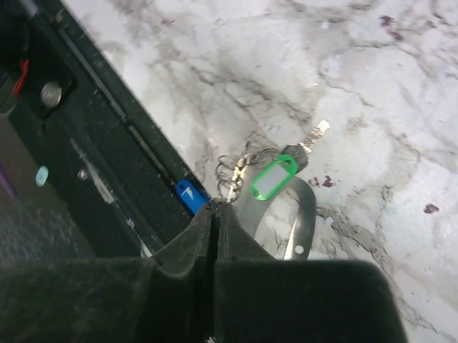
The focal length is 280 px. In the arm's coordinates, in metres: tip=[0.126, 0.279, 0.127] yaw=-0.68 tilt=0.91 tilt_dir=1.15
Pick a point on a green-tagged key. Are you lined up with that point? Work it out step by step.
Green-tagged key: pixel (269, 182)
Going straight down, the gripper lands at: (263, 194)
Offset right in the image ≈ 0.006 m
Offset up in the image ≈ 0.010 m
Image right, in the arm's axes = (cos(yaw), sin(yaw)) = (cos(-0.68), sin(-0.68)) = (0.778, -0.629)
Image up, in the arm's axes = (-sin(yaw), cos(yaw)) = (0.629, 0.778)
Move = offset right × image right + offset up × image up = 0.006 × (0.778, -0.629) + 0.010 × (0.629, 0.778) = (0.011, 0.004) m
Target = tip + move = (0.126, 0.279) + (0.011, 0.004) = (0.137, 0.283) m
Distance to move = √(0.011² + 0.004²) = 0.012 m
Lined up (within 0.02 m)? 0.012 < 0.02, so yes
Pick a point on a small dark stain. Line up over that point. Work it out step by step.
Small dark stain: pixel (430, 209)
Going straight down, the gripper lands at: (263, 194)
Offset right in the image ≈ 0.132 m
Offset up in the image ≈ -0.010 m
Image right, in the arm's axes = (cos(yaw), sin(yaw)) = (cos(-0.68), sin(-0.68)) = (0.778, -0.629)
Image up, in the arm's axes = (-sin(yaw), cos(yaw)) = (0.629, 0.778)
Move = offset right × image right + offset up × image up = 0.132 × (0.778, -0.629) + (-0.010) × (0.629, 0.778) = (0.096, -0.091) m
Target = tip + move = (0.126, 0.279) + (0.096, -0.091) = (0.222, 0.188) m
Distance to move = √(0.096² + (-0.091)²) = 0.132 m
Already lined up (within 0.02 m)? 0.132 ≥ 0.02, so no
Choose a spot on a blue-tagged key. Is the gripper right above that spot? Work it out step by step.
Blue-tagged key: pixel (191, 196)
Going straight down, the gripper lands at: (263, 194)
Offset right in the image ≈ -0.077 m
Offset up in the image ≈ -0.004 m
Image right, in the arm's axes = (cos(yaw), sin(yaw)) = (cos(-0.68), sin(-0.68)) = (0.778, -0.629)
Image up, in the arm's axes = (-sin(yaw), cos(yaw)) = (0.629, 0.778)
Move = offset right × image right + offset up × image up = -0.077 × (0.778, -0.629) + (-0.004) × (0.629, 0.778) = (-0.062, 0.045) m
Target = tip + move = (0.126, 0.279) + (-0.062, 0.045) = (0.064, 0.324) m
Distance to move = √((-0.062)² + 0.045²) = 0.077 m
Lined up (within 0.02 m)? 0.077 ≥ 0.02, so no
